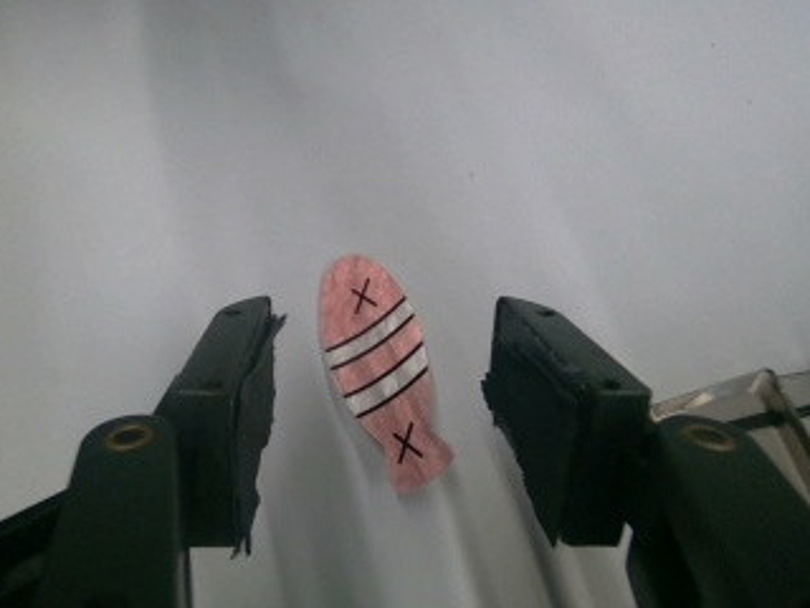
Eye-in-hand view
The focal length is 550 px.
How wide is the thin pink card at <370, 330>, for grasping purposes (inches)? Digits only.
0.8

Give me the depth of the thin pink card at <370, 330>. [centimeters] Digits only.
12.8

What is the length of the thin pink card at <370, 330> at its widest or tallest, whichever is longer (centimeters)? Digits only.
5.6

